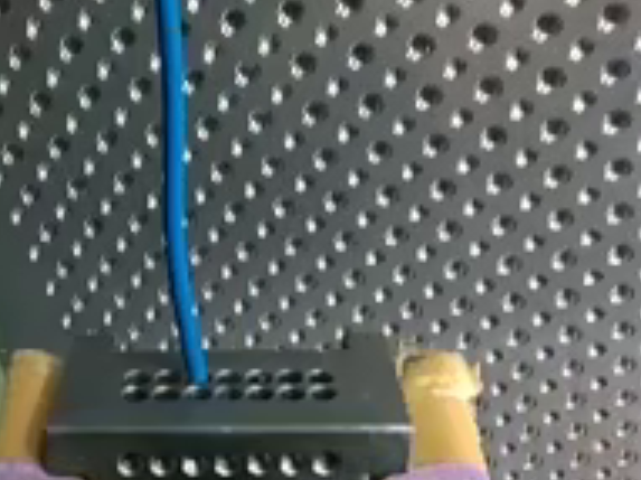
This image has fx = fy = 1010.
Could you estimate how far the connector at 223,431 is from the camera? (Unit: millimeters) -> 107
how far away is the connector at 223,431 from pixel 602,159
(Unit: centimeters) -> 28.5
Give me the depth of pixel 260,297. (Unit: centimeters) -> 42.0
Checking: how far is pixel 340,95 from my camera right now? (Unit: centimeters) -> 35.6
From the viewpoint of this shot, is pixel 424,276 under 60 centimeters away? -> yes
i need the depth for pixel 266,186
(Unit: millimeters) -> 383
